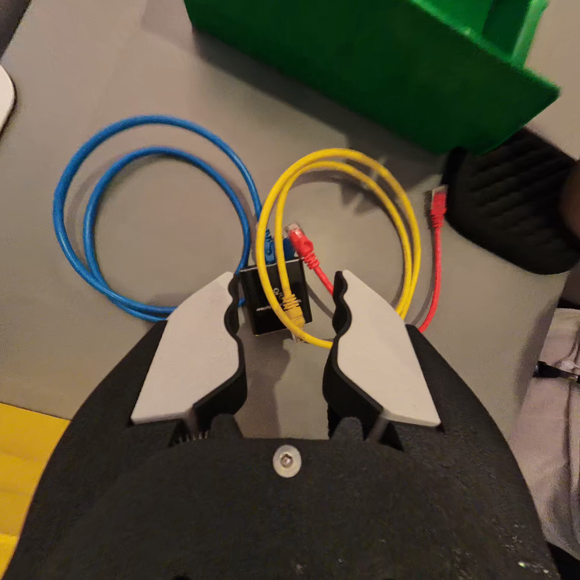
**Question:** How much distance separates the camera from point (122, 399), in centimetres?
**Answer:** Approximately 6.4 cm.

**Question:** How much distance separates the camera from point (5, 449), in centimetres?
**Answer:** Approximately 15.0 cm.

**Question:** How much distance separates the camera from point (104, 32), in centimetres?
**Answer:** Approximately 20.2 cm.

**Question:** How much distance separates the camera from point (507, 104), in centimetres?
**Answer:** Approximately 17.4 cm.

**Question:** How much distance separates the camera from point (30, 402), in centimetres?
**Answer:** Approximately 19.4 cm.

